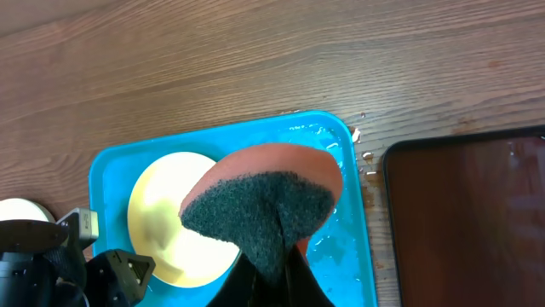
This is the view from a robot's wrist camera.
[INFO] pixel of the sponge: 260,200
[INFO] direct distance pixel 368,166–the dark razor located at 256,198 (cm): not visible
